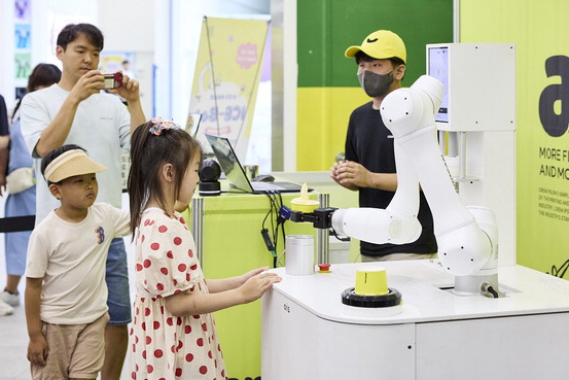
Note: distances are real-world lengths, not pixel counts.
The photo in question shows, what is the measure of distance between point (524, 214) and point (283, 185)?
3.21ft

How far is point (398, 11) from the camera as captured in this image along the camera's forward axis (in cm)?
497

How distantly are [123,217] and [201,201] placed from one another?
0.93ft

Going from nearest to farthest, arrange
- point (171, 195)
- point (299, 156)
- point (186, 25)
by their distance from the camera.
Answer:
point (171, 195) < point (299, 156) < point (186, 25)

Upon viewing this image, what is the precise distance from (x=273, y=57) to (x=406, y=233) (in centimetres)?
328

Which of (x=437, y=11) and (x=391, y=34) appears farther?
(x=437, y=11)

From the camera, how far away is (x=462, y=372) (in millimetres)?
1928

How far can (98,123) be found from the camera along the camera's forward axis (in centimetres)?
335

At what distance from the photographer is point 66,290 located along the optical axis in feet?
9.57

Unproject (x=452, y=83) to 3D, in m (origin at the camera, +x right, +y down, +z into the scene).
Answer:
(0.47, -0.30, 2.41)

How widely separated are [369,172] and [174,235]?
0.99m

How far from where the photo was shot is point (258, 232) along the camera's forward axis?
322cm

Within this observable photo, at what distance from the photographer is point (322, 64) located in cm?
493

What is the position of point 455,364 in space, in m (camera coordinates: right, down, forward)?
(0.38, 0.39, 1.92)

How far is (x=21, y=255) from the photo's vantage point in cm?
532

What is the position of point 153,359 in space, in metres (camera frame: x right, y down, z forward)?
(-0.34, 0.44, 2.24)

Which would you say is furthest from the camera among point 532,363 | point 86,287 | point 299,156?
point 299,156

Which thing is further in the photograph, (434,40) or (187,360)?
(434,40)

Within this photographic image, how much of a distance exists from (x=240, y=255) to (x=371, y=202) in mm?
527

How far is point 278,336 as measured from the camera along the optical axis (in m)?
2.20

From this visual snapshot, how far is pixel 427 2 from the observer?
4980 mm

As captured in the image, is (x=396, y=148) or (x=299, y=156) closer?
(x=396, y=148)

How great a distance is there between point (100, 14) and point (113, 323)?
409 inches
